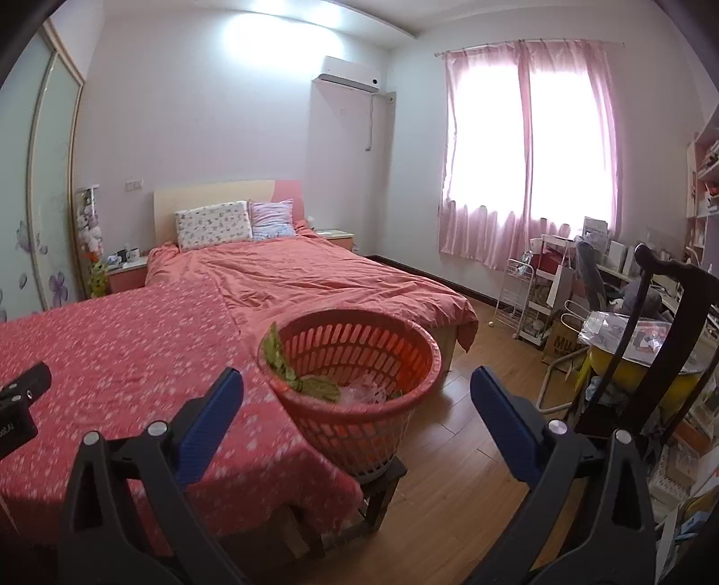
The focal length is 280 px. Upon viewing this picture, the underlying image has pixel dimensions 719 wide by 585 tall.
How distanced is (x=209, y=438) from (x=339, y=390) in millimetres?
422

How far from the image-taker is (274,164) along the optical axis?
2.474 metres

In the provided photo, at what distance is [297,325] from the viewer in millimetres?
490

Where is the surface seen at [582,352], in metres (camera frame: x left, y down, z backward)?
(-1.431, 0.367, -1.303)

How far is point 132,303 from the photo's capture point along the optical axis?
46.6 cm

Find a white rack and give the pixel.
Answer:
[521,293]

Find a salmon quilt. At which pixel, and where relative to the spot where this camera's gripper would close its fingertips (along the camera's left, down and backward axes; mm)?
(314, 279), offset (235, -118, -1343)

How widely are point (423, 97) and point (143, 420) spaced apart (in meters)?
3.431

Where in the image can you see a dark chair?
[651, 351]

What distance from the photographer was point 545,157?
165.1 cm

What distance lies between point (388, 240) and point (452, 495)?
2.956 meters

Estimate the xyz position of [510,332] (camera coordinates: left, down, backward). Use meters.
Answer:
(-1.189, 0.295, -1.918)

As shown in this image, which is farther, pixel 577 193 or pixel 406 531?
pixel 577 193

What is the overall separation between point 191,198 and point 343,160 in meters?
1.725

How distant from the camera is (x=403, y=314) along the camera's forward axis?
1084mm

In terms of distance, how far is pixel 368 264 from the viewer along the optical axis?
1.756 metres

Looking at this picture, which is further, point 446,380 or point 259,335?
point 446,380

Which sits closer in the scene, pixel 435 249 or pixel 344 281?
pixel 344 281

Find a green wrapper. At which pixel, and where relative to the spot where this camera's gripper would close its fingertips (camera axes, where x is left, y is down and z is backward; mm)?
(287, 368), offset (114, 82, -295)

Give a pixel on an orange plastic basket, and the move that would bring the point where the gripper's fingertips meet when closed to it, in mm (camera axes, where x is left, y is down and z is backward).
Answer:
[370,410], offset (-13, 93, -162)

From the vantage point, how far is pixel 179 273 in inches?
57.25

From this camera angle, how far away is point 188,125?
1818 millimetres
